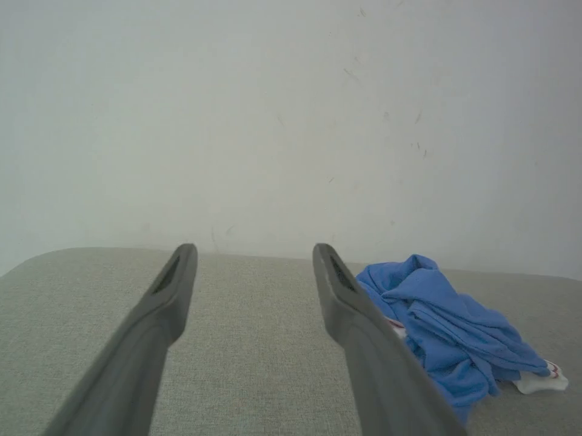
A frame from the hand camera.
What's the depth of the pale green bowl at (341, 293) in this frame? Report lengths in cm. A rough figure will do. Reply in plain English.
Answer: I can't find the pale green bowl in this picture.
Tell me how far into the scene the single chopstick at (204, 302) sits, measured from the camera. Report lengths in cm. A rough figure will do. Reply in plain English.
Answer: No single chopstick in view, so I can't say.
Find the garment and give the pixel.
Answer: (445, 332)
